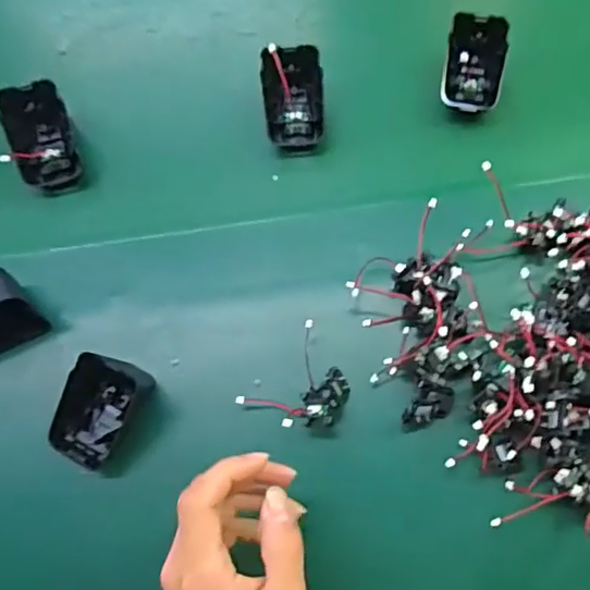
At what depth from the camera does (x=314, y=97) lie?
1.602 feet

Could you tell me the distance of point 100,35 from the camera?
519 mm

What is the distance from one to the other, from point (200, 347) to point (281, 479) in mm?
117

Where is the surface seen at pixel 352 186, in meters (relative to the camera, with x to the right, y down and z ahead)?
(0.048, -0.083, 0.506)

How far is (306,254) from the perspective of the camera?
462mm

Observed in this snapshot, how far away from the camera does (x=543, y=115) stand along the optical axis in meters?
0.849

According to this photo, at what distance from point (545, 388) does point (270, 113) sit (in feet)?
0.909

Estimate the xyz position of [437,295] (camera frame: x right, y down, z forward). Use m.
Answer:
(0.095, 0.001, 0.410)

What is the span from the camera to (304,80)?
488mm

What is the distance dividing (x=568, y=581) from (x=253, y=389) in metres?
0.241

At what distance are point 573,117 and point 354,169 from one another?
0.493m

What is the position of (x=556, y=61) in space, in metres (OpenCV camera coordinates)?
(0.343, -0.301, 0.815)

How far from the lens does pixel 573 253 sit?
16.37 inches

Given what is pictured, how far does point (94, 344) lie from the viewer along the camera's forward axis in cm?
46.0

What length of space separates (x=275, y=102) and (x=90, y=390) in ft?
0.791

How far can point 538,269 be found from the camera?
1.409ft

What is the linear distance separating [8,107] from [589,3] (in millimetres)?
677

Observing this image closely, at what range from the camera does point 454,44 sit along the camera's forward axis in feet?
1.567
